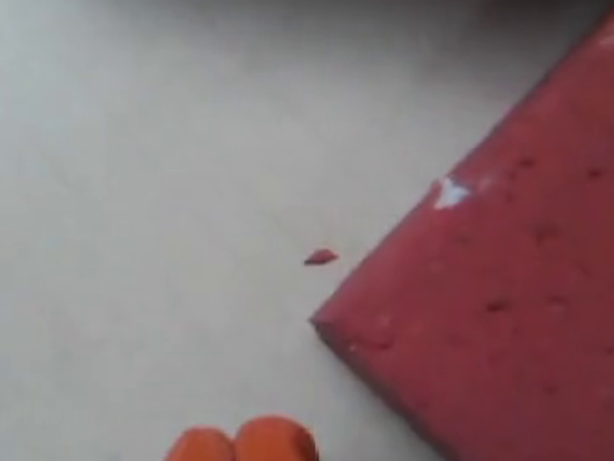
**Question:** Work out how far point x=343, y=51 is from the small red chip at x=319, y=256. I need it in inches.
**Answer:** My estimate is 1.5 inches.

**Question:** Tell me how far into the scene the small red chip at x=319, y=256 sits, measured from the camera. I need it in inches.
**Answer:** About 6.4 inches.

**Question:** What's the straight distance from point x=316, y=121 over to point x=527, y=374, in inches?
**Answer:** Roughly 2.7 inches in a straight line.

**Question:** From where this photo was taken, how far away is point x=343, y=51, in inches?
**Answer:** Looks like 6.5 inches.

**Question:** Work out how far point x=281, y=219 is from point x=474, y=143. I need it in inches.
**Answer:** ~1.5 inches

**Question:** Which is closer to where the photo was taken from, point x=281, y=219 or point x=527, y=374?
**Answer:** Going with point x=527, y=374.

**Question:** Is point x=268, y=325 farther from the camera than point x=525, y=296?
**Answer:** yep

